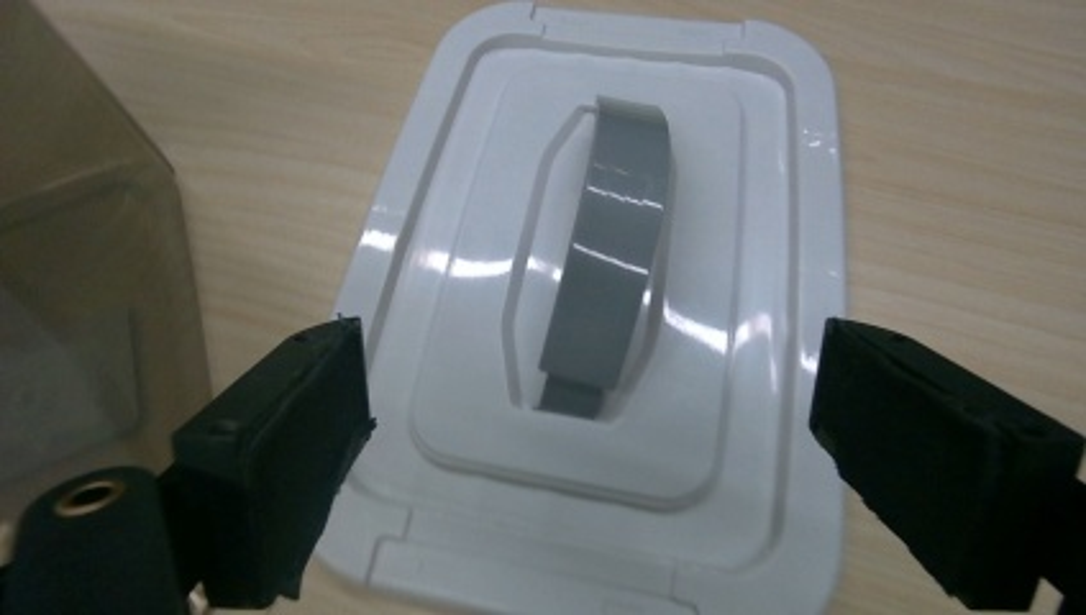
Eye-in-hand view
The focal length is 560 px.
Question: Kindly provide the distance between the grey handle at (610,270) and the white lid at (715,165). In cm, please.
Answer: I'd say 9.1 cm.

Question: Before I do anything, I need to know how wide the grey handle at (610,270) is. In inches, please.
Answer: Approximately 0.9 in.

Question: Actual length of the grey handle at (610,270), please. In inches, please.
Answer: Around 4.0 in, longest side.

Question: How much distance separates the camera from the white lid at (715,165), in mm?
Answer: Estimated at 221 mm.

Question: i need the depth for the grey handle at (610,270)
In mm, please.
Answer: That's 160 mm.

